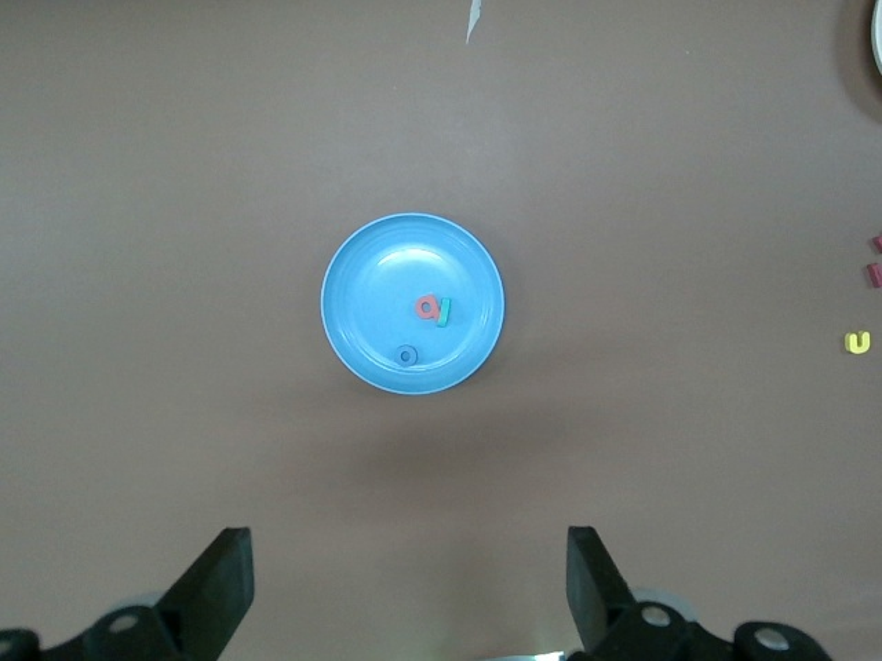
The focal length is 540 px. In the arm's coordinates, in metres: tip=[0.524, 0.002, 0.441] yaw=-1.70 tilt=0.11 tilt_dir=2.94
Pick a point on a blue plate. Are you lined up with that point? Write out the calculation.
Blue plate: at (411, 289)
Spot straight below the gripper: (439, 314)
Gap right in the image: about -0.031 m
Gap up in the image: about 0.027 m
Image right, in the arm's axes = (cos(yaw), sin(yaw)) = (cos(-1.70), sin(-1.70)) = (-0.129, -0.992)
Image up, in the arm's axes = (-sin(yaw), cos(yaw)) = (0.992, -0.129)
Move = gap right * image right + gap up * image up = -0.031 * (-0.129, -0.992) + 0.027 * (0.992, -0.129) = (0.031, 0.027) m
Target = tip + move = (0.524, 0.002) + (0.031, 0.027) = (0.555, 0.029) m
Length of the move = sqrt(0.031^2 + 0.027^2) = 0.041 m
Lined up (within 0.02 m)? 0.041 >= 0.02, so no
